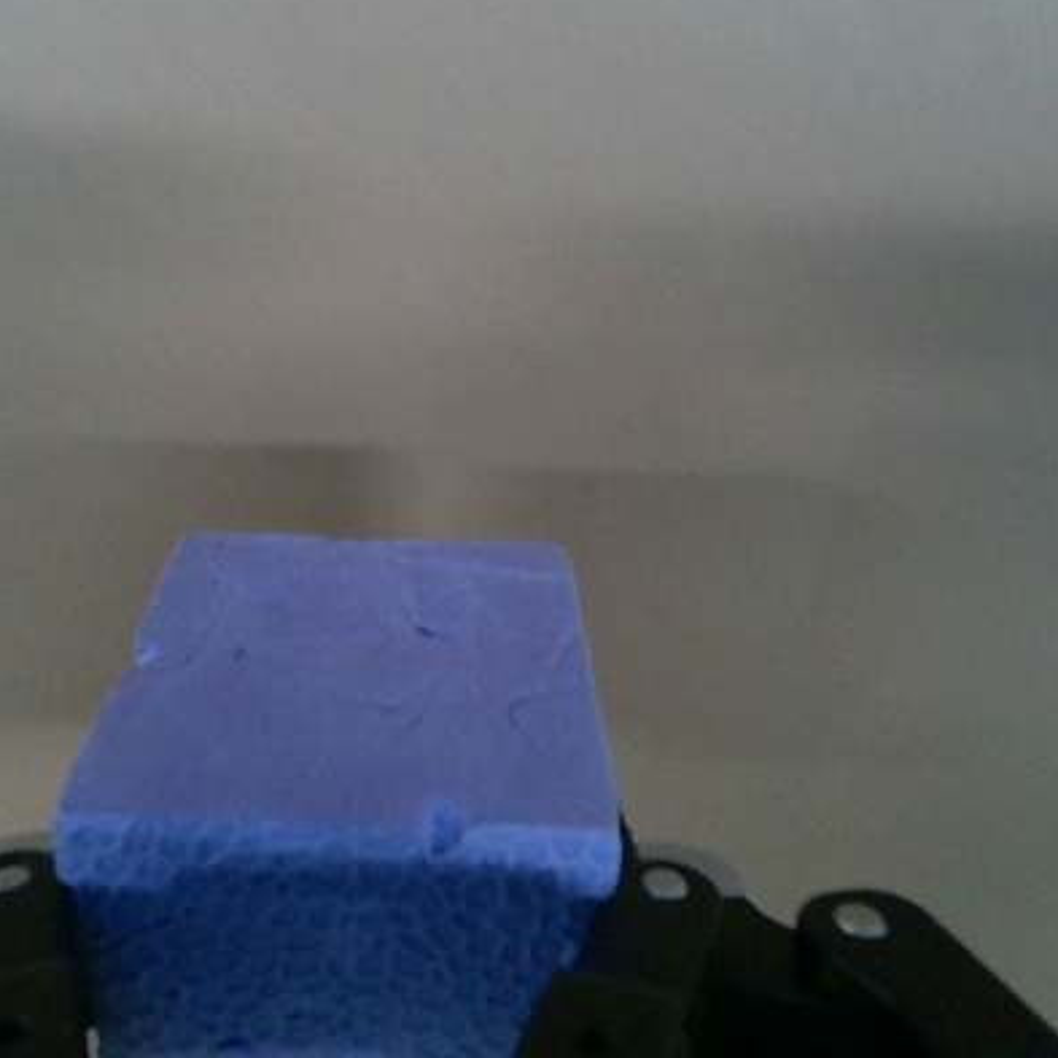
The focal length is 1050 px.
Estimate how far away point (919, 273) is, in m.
0.220
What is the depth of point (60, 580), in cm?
24.1
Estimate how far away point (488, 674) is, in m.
0.131
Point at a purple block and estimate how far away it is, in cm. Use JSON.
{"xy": [343, 814], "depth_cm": 10.9}
